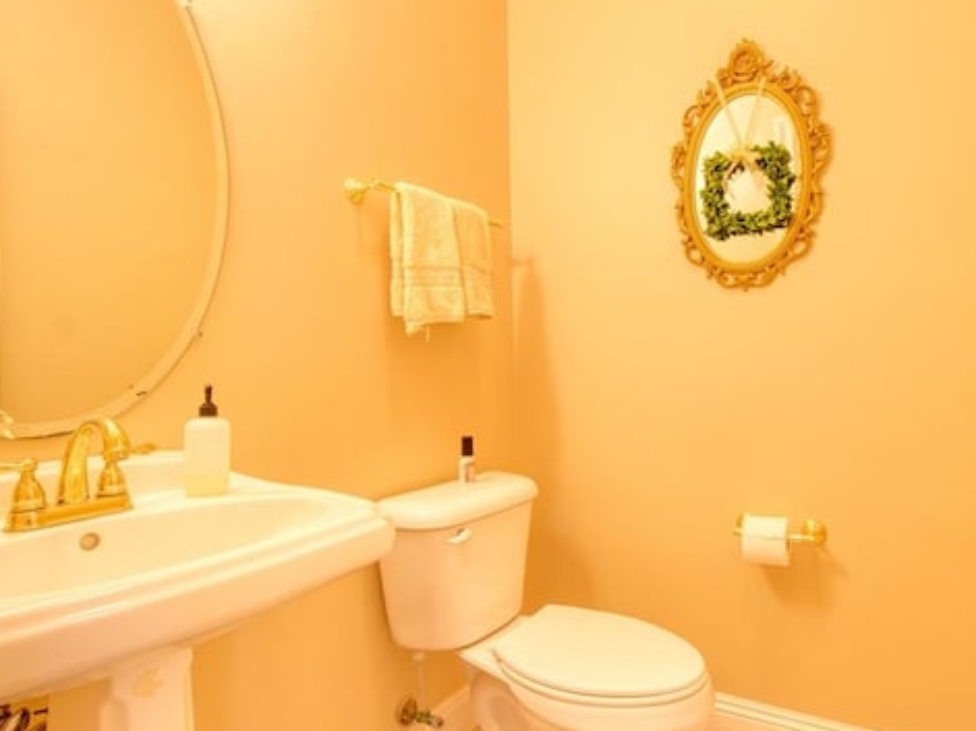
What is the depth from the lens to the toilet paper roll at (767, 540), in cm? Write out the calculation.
Edge pixels: (764, 515), (764, 565)
True size across the line of sight ≈ 11.9 cm
Size in pixels = 565 − 515 = 50 px
Focal length ≈ 590 px
Depth = focal length × true size / size in pixels = 590 × 11.9 / 50 = 140.4 cm
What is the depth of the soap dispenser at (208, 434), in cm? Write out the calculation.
Edge pixels: (208, 384), (207, 496)
True size across the line of sight ≈ 17.5 cm
Size in pixels = √((208 − 207)² + (496 − 384)²) = 112 px
Depth = focal length × true size / size in pixels = 590 × 17.5 / 112 = 92.2 cm
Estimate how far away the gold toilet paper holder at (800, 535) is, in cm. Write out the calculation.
Edge pixels: (733, 524), (827, 535)
True size across the line of sight ≈ 22.7 cm
Size in pixels = √((827 − 733)² + (535 − 524)²) = 95 px
Depth = focal length × true size / size in pixels = 590 × 22.7 / 95 = 141.0 cm
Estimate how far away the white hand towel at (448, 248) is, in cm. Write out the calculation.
Edge pixels: (413, 183), (413, 334)
True size across the line of sight ≈ 34.7 cm
Size in pixels = 334 − 183 = 151 px
Depth = focal length × true size / size in pixels = 590 × 34.7 / 151 = 135.6 cm
